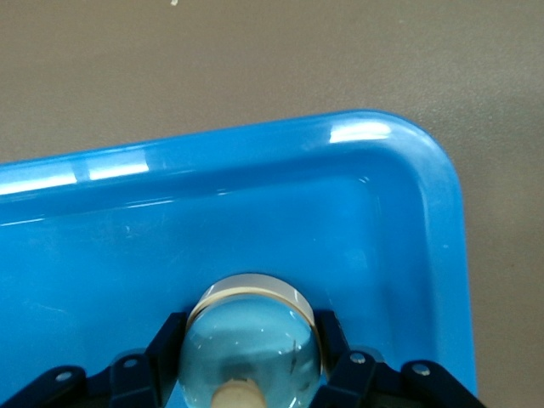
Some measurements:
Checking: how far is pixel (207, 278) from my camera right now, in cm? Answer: 15.6 cm
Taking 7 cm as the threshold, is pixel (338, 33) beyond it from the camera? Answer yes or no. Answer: yes
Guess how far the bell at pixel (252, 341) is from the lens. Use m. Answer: 0.122 m
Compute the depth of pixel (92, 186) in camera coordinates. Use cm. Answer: 12.3 cm
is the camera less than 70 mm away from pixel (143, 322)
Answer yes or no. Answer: no
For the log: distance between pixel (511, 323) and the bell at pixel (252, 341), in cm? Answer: 12.4 cm
